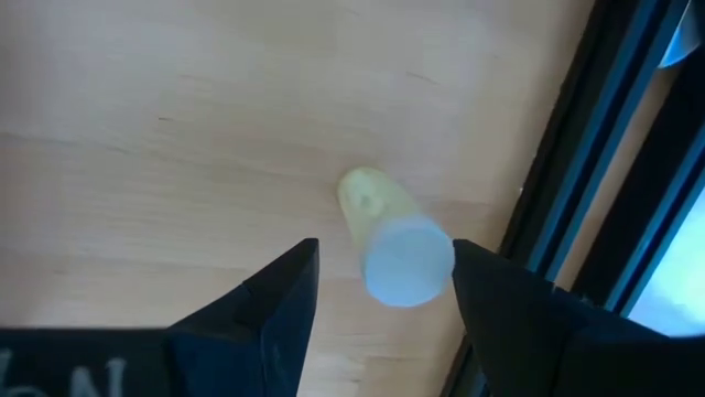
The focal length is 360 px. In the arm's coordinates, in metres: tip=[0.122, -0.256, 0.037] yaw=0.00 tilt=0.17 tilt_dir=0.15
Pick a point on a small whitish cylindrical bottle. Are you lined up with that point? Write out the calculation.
Small whitish cylindrical bottle: pixel (402, 242)
Going straight down, the gripper lands at: (385, 253)
Error right in the picture ≈ 0.001 m
Error up in the picture ≈ 0.011 m
Picture right, in the arm's axes = (cos(yaw), sin(yaw)) = (cos(0.00), sin(0.00)) = (1.000, 0.000)
Picture up, in the arm's axes = (-sin(yaw), cos(yaw)) = (0.000, 1.000)
Move = error right · picture right + error up · picture up = 0.001 · (1.000, 0.000) + 0.011 · (0.000, 1.000) = (0.001, 0.011) m
New position = tip + move = (0.122, -0.256) + (0.001, 0.011) = (0.123, -0.245) m
Distance to move = √(0.001² + 0.011²) = 0.011 m
Lined up (within 0.02 m)? 0.011 < 0.02, so yes
